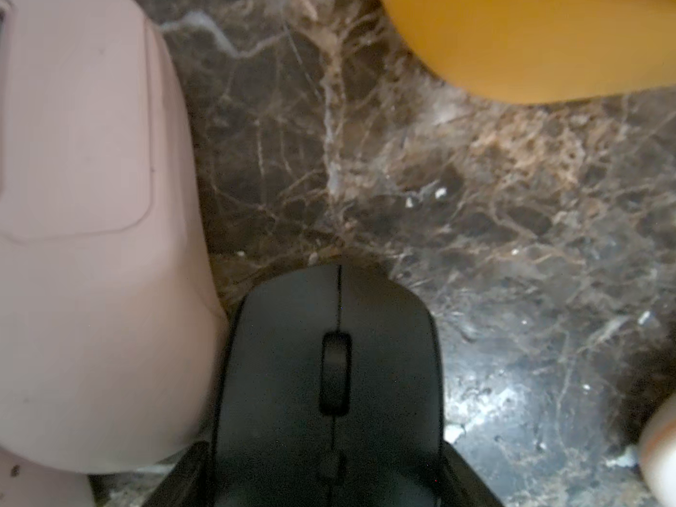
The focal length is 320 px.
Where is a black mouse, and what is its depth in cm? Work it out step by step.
Position in the image: (327, 432)
Edges: (216, 415), (442, 415)
Size in pixels = 442 - 216 = 226 px
Physical size: about 5.3 cm
Distance = focal length * physical size / size in pixels = 320 * 5.3 / 226 = 7.5 cm
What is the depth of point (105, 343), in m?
0.061
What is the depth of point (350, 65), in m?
0.086
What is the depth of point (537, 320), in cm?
9.8
